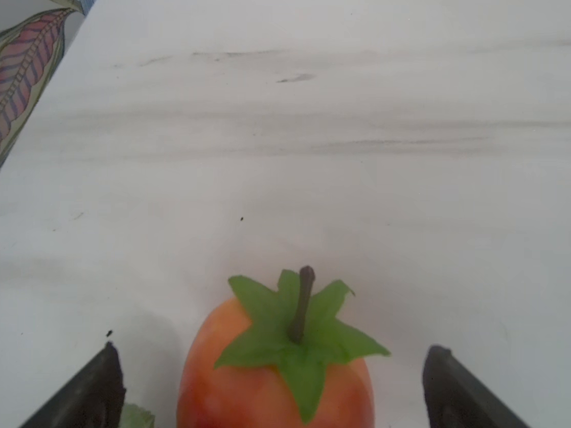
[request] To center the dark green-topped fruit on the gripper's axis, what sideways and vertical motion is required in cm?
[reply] Lining the jaws up with the dark green-topped fruit requires a translation of 0.1cm right and 0.3cm down.
